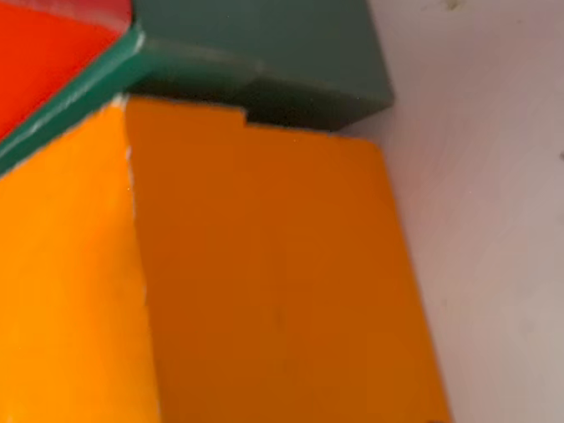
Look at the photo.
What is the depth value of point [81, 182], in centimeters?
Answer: Its depth is about 13.6 cm.
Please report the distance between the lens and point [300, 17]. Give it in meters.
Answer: It's about 0.171 m away.
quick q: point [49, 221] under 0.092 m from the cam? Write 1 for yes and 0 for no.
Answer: 0
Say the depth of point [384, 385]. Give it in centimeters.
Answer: The camera is 18.0 cm from point [384, 385].
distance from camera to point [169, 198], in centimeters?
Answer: About 13.1 cm.
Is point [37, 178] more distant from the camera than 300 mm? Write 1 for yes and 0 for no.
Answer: 0
